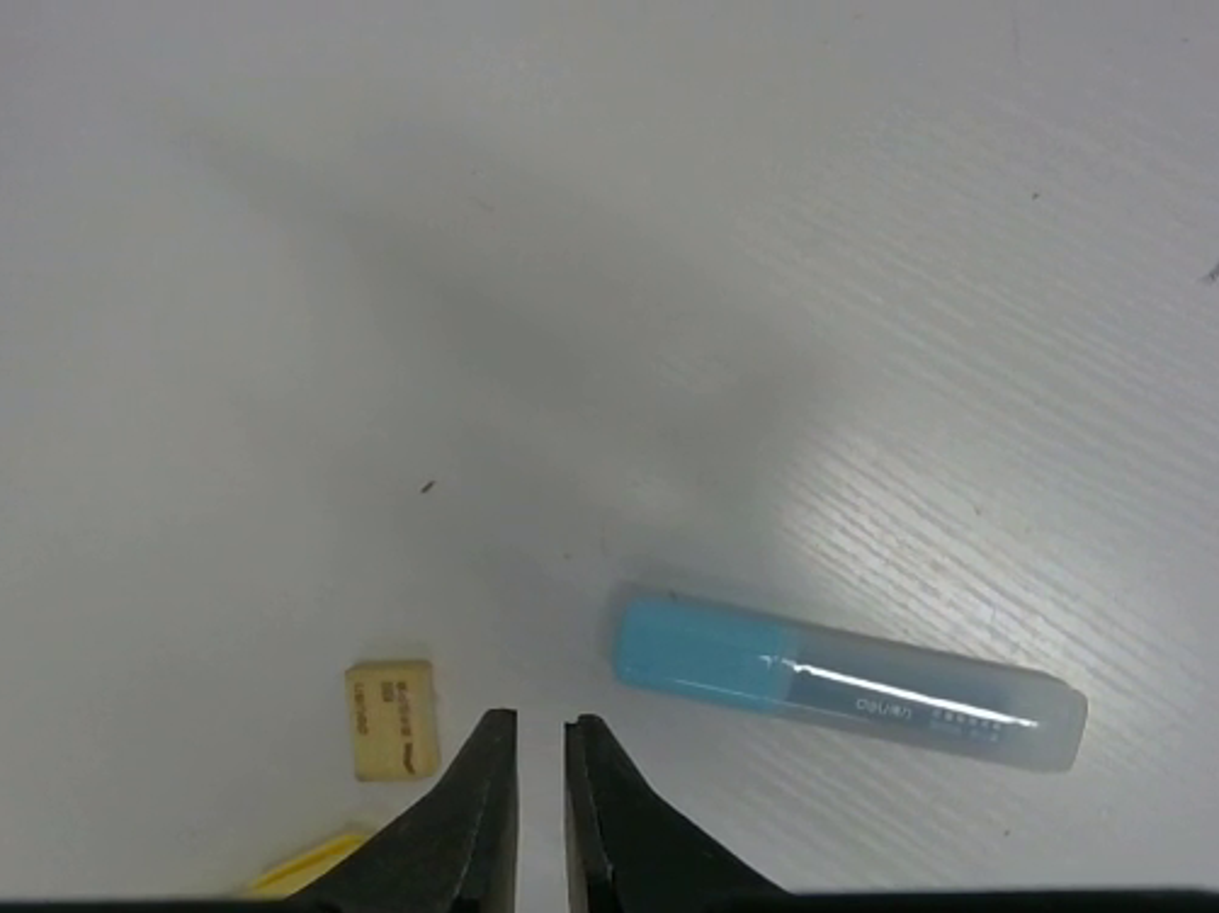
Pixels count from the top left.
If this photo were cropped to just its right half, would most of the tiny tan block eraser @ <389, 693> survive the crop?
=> no
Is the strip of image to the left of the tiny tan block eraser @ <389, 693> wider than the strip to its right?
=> no
